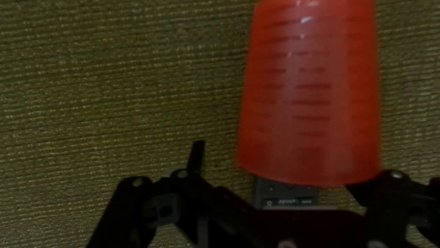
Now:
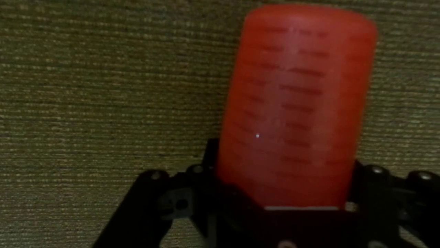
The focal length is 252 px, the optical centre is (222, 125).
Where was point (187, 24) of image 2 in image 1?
[188, 48]
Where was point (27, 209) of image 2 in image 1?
[80, 235]
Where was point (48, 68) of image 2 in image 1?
[83, 107]
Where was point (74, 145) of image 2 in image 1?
[110, 170]
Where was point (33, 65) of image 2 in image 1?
[72, 106]
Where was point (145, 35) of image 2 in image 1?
[155, 64]
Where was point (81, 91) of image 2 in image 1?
[111, 122]
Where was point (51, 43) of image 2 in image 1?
[84, 86]
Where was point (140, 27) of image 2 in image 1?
[150, 58]
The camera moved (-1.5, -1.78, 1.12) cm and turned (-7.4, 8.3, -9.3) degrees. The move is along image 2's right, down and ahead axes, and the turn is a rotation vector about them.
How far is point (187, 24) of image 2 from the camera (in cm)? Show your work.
Match in image 1: (188, 48)
Lens distortion: small
Without the rotation = (188, 48) rotated by (7.4, -8.3, 9.3) degrees = (164, 0)
Parallax in y = 0 - 24 = -24 px
Pixels from centre = 0 - 125 = -125 px
Depth = (focal length × move down - pixels from centre × move ahead) / parallax = (252 × (-1.78) - (-125) × 1.12) / (-24) = (-448.56 - (-140)) / (-24) = -308.56 / (-24) = 12.9 cm
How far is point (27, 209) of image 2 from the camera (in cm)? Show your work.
Match in image 1: (80, 235)
Lens distortion: small
Without the rotation = (80, 235) rotated by (7.4, -8.3, 9.3) degrees = (20, 179)
Parallax in y = 179 - 209 = -30 px
Pixels from centre = 179 - 125 = 54 px
Depth = (focal length × move down - pixels from centre × move ahead) / parallax = (252 × (-1.78) - 54 × 1.12) / (-30) = (-448.56 - 60.48) / (-30) = -509.04 / (-30) = 17.0 cm
